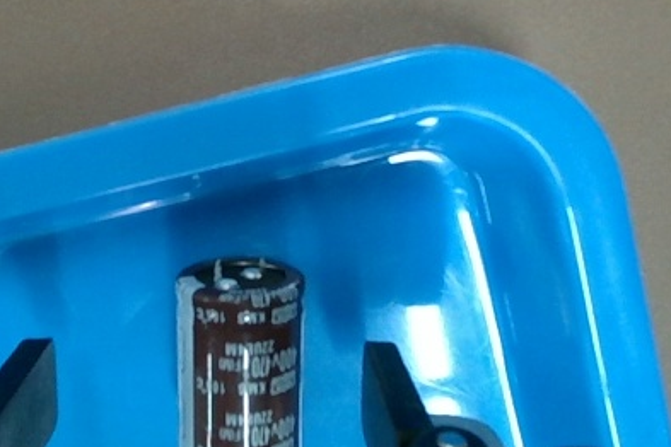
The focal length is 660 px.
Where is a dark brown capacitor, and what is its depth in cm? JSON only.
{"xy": [246, 381], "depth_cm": 14.4}
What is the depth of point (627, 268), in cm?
13.2
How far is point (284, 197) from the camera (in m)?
0.166
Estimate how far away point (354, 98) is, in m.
0.132
